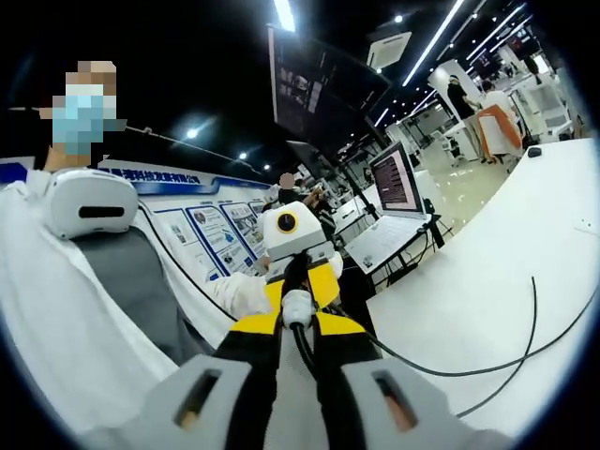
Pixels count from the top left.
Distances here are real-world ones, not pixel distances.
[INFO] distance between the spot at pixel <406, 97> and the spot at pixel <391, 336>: 5.78 m
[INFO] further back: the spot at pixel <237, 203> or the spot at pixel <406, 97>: the spot at pixel <406, 97>
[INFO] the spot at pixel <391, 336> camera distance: 0.40 m
